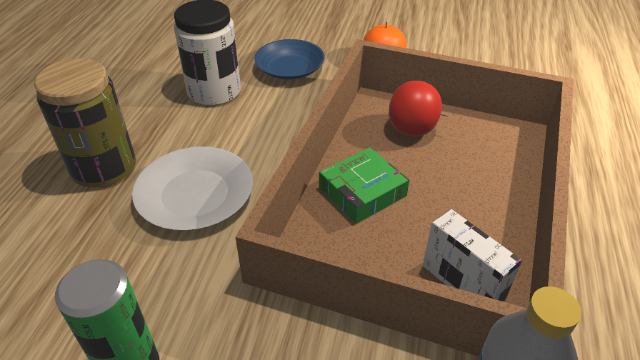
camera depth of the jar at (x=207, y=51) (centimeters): 74
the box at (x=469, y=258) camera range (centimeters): 52
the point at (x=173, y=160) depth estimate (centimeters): 70
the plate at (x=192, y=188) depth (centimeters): 67
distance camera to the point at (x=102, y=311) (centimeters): 40
